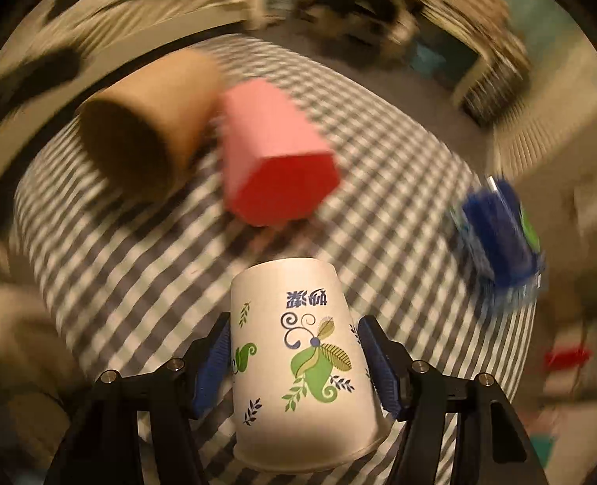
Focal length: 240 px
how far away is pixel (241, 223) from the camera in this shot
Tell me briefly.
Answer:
Approximately 6.0 in.
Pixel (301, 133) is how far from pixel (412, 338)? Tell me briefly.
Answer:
Around 5.9 in.
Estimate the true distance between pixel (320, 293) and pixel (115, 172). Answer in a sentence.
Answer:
It comes to 6.5 in.
